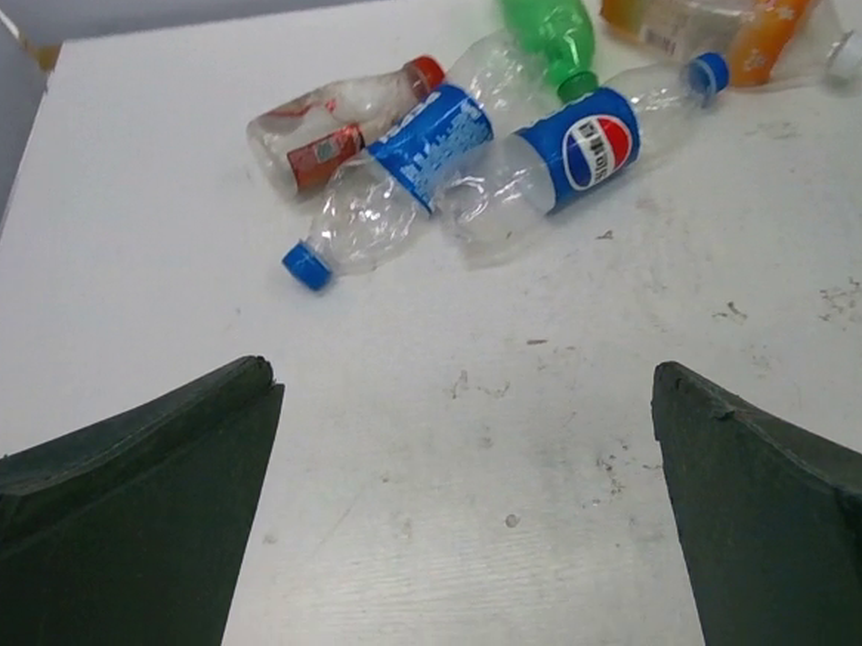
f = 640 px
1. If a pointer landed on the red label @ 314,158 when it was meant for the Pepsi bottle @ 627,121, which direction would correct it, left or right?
Right
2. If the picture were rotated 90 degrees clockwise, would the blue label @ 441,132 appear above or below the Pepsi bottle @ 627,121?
Above
